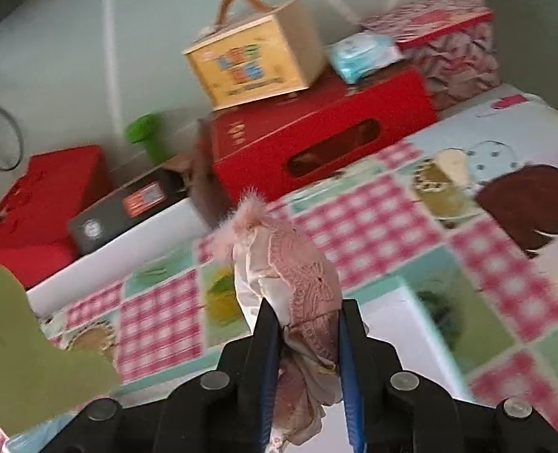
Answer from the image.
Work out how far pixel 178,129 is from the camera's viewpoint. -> about 74.3 cm
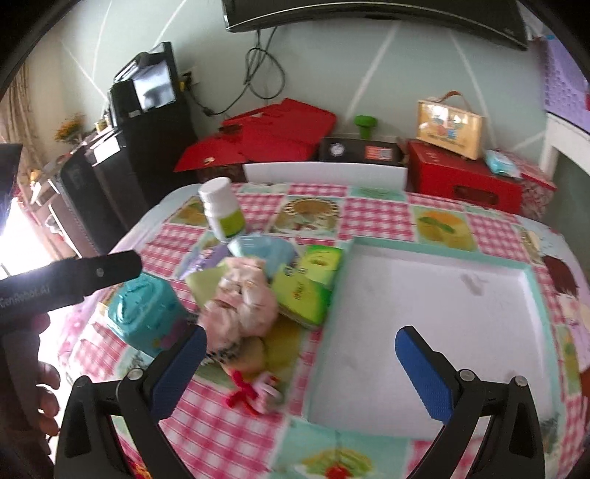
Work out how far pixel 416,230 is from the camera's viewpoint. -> about 33.2 cm
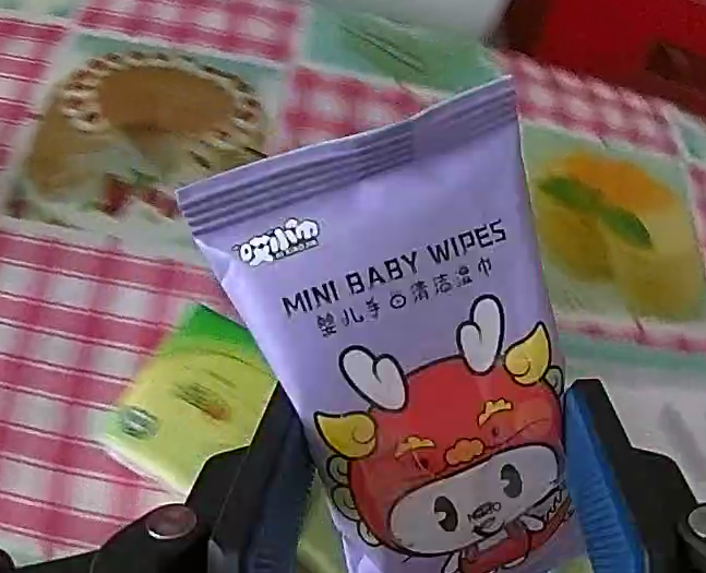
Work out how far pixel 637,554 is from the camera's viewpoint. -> about 7.0 cm
